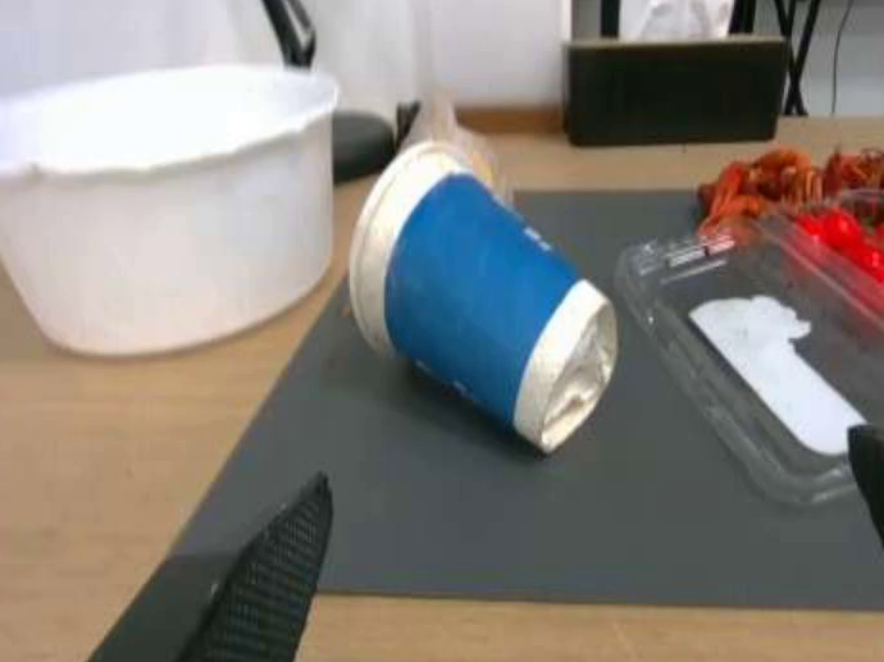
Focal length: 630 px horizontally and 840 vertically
(1) How wide should I open the fingers to get around the blue cup? Answer in a sentence.
Solution: Measured across, the blue cup comes to 88 mm.
(2) Tell me how far it is between the blue cup and the white plastic tub. Answer in a sentence.
Solution: From the blue cup to the white plastic tub it is 192 mm.
